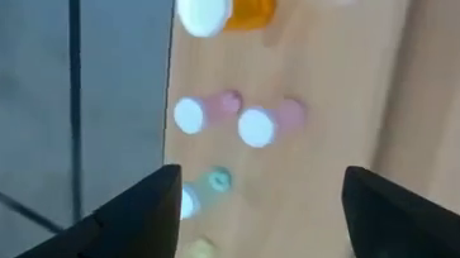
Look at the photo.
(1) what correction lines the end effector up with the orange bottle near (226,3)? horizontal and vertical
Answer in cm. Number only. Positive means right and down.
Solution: [-1.1, -3.5]
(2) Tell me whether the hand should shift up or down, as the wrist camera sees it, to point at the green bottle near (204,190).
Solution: down
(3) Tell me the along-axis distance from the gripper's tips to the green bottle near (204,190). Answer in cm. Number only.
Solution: 21.7
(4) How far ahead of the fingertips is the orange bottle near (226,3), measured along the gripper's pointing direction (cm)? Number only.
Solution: 17.6
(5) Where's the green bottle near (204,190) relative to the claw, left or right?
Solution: left
